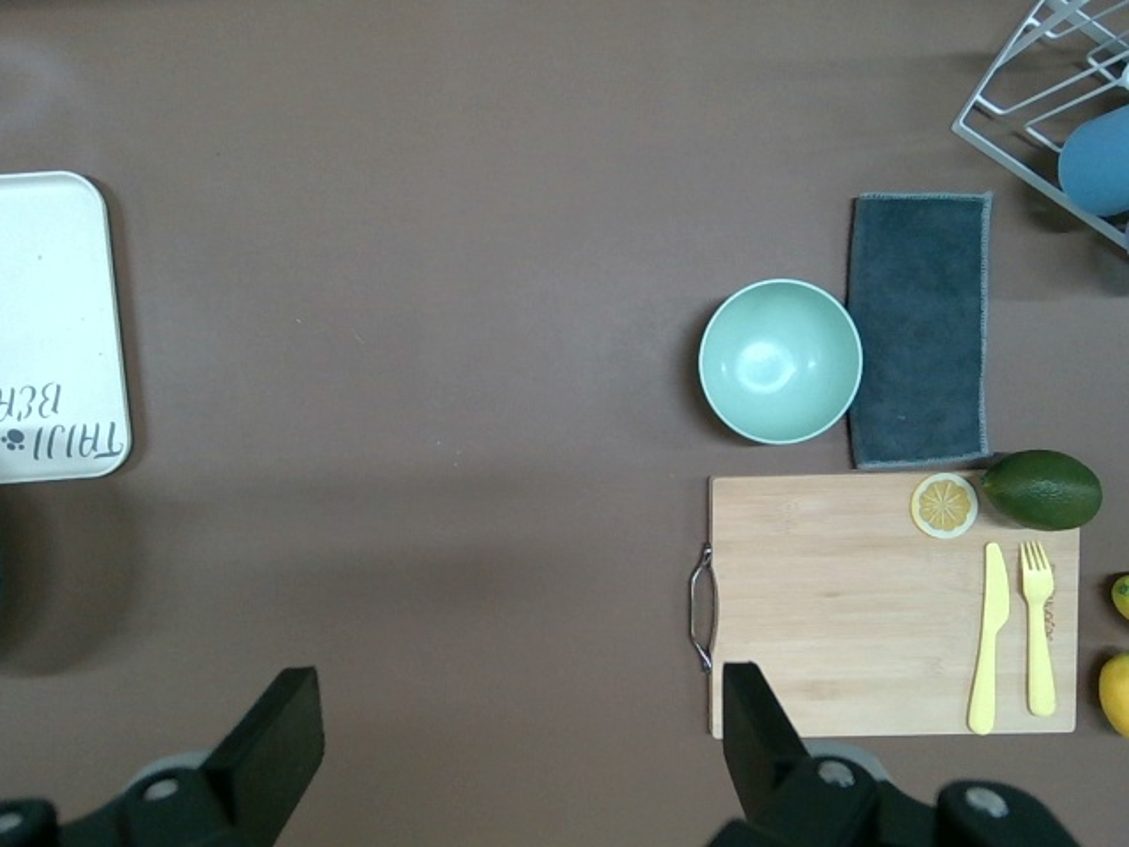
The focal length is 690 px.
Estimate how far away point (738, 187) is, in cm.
59.5
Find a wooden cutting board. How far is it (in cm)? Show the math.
Location: (852, 607)
Edge pixels: (715, 605), (1076, 605)
Apparent size = 1076 − 715 = 361 px
True size ≈ 32.6 cm
Distance = focal length × true size ÷ apparent size = 690 × 32.6 ÷ 361 = 62.3 cm
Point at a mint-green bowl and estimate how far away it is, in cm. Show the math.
Location: (782, 352)
Edge pixels: (780, 279), (780, 443)
Apparent size = 443 − 279 = 164 px
True size ≈ 13.6 cm
Distance = focal length × true size ÷ apparent size = 690 × 13.6 ÷ 164 = 57.2 cm
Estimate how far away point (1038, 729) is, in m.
0.610
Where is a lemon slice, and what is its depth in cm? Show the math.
Location: (942, 503)
Edge pixels: (911, 505), (976, 505)
Apparent size = 976 − 911 = 65 px
True size ≈ 5.8 cm
Distance = focal length × true size ÷ apparent size = 690 × 5.8 ÷ 65 = 61.6 cm
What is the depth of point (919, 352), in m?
0.600
